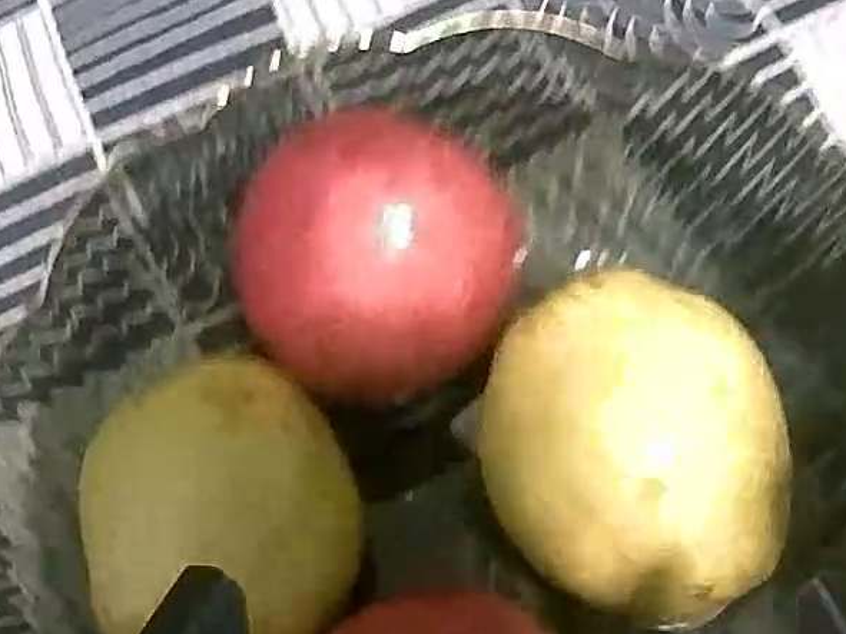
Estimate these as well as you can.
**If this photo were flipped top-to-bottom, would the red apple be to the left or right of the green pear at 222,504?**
right

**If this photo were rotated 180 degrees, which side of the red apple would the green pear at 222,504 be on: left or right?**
right

